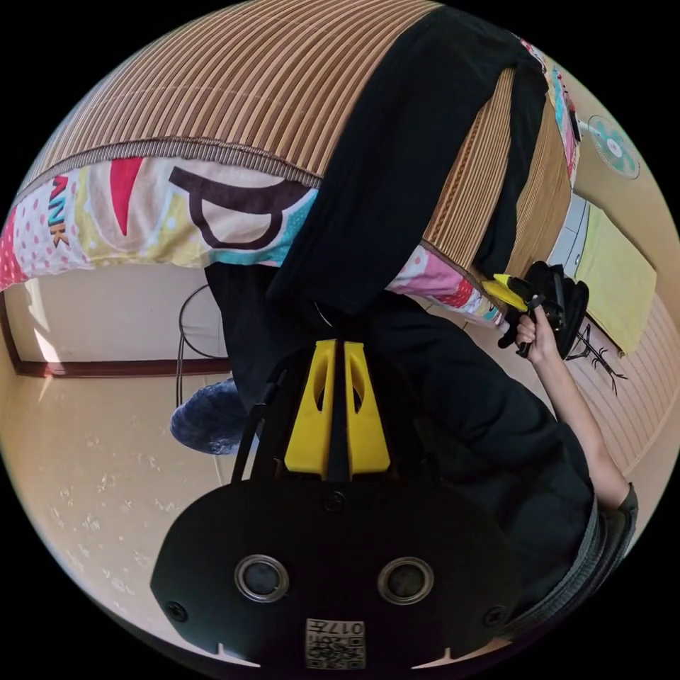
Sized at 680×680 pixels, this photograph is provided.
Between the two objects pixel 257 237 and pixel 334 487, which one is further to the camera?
pixel 257 237

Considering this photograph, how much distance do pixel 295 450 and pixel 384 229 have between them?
0.18m

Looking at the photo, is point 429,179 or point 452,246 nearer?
point 429,179

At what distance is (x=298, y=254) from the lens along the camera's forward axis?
0.519 ft

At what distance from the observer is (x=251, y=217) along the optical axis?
122 millimetres

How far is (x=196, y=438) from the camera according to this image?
0.41 meters

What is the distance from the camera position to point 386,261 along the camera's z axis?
0.625 feet

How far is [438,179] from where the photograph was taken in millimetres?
130

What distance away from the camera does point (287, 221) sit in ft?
0.45

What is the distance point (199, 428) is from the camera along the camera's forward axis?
15.58 inches

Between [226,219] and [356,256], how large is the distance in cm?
11.8

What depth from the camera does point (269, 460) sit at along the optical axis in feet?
0.20

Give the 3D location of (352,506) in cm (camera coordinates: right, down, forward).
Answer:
(0.3, 4.3, 4.4)

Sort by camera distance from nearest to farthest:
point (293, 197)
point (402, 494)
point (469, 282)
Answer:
point (402, 494) < point (293, 197) < point (469, 282)

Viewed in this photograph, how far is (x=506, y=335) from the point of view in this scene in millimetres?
671

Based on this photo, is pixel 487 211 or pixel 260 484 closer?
pixel 260 484

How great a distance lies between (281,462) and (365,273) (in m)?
0.19

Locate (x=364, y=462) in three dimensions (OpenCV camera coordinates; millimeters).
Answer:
(8, 39, 62)

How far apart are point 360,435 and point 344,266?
0.16 m

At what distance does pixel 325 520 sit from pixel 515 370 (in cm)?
220.7

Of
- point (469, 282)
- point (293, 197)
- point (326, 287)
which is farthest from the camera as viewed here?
point (469, 282)

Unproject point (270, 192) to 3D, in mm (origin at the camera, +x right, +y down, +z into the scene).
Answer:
(-51, -111, 114)

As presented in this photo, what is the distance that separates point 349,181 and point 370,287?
4.53 inches
